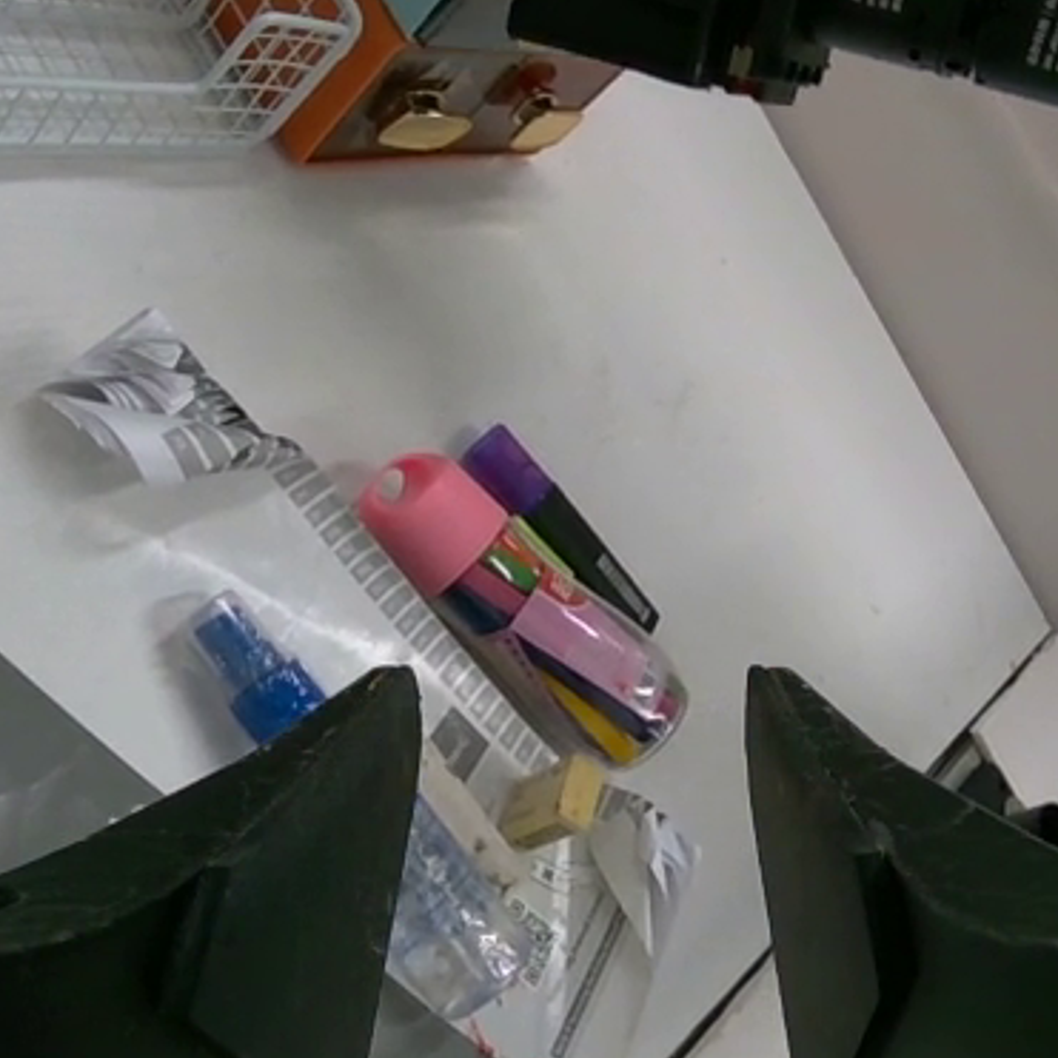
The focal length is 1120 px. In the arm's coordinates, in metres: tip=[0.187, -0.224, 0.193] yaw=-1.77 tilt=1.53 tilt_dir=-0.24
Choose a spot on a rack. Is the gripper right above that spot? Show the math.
Rack: pixel (112, 24)
Going straight down, the gripper lands at: (57, 982)
Error right in the picture ≈ -0.077 m (measured in the arm's xy plane; from this camera angle, the point appears right of the landing spot)
Error up in the picture ≈ 0.323 m
Picture right, in the arm's axes = (cos(yaw), sin(yaw)) = (cos(-1.77), sin(-1.77)) = (-0.198, -0.980)
Picture up, in the arm's axes = (-sin(yaw), cos(yaw)) = (0.980, -0.198)
Move = error right * picture right + error up * picture up = -0.077 * (-0.198, -0.980) + 0.323 * (0.980, -0.198) = (0.332, 0.012) m
Goal = tip + move = (0.187, -0.224) + (0.332, 0.012) = (0.519, -0.212) m
Distance to move = sqrt(0.332^2 + 0.012^2) = 0.332 m
Lined up (within 0.02 m)? 0.332 >= 0.02, so no
